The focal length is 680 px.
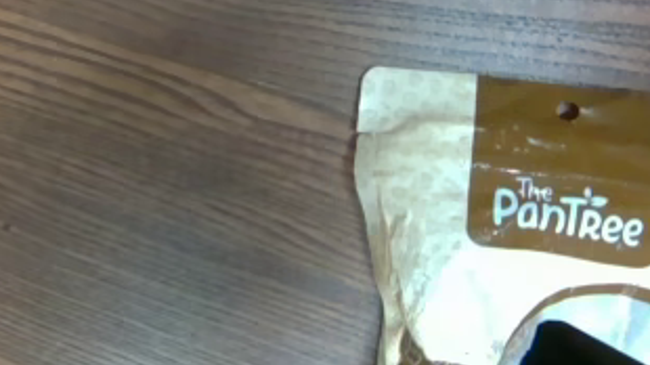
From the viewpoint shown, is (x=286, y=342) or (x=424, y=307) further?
(x=286, y=342)

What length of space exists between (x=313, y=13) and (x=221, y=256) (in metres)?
0.113

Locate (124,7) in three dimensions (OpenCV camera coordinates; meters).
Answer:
(-0.086, -0.075, 0.279)

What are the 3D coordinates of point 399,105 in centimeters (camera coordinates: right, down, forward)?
(2.9, -3.1, 28.1)

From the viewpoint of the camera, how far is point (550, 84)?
0.285 metres

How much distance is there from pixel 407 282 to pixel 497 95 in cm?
8.0

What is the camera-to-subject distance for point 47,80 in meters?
0.286

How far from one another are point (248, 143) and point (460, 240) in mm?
92

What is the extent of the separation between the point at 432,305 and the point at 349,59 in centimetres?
10.1

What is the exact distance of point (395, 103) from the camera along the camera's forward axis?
0.282 metres

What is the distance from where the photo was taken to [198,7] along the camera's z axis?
28.0cm

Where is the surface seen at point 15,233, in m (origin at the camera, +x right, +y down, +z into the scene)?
(-0.144, 0.025, 0.302)

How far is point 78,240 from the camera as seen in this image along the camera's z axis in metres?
0.302

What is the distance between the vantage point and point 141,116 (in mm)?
290

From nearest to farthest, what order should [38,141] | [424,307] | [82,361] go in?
[424,307], [38,141], [82,361]

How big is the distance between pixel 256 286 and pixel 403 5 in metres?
0.135

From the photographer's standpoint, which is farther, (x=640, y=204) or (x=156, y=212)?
(x=156, y=212)

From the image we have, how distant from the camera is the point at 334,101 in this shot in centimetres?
28.8

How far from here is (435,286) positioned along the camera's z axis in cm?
26.9

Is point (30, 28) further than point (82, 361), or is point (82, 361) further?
point (82, 361)

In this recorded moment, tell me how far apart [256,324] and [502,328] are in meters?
0.101

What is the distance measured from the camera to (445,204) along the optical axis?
10.61 inches

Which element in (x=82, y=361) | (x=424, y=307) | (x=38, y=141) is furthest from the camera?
(x=82, y=361)
